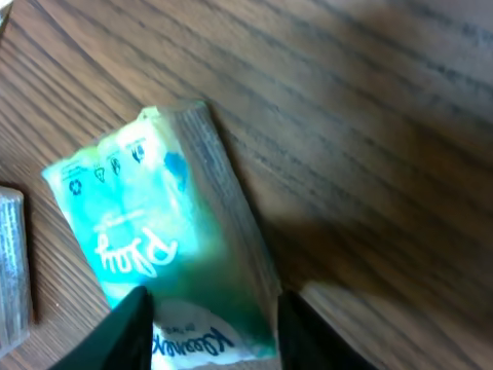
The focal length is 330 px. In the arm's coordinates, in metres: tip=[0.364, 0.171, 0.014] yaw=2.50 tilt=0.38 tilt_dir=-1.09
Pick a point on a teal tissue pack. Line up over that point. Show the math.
Teal tissue pack: pixel (155, 226)
Where the gripper would land: (223, 306)
Gap right in the picture ≈ -0.014 m
Gap up in the picture ≈ 0.026 m
Picture right, in the arm's axes = (cos(yaw), sin(yaw)) = (cos(2.50), sin(2.50)) = (-0.801, 0.598)
Picture up, in the arm's axes = (-sin(yaw), cos(yaw)) = (-0.598, -0.801)
Move = gap right · picture right + gap up · picture up = -0.014 · (-0.801, 0.598) + 0.026 · (-0.598, -0.801) = (-0.004, -0.029) m
New position = tip + move = (0.364, 0.171) + (-0.004, -0.029) = (0.360, 0.142) m
Distance to move = √((-0.004)² + (-0.029)²) = 0.029 m
Already lined up (within 0.02 m)? 0.029 ≥ 0.02, so no
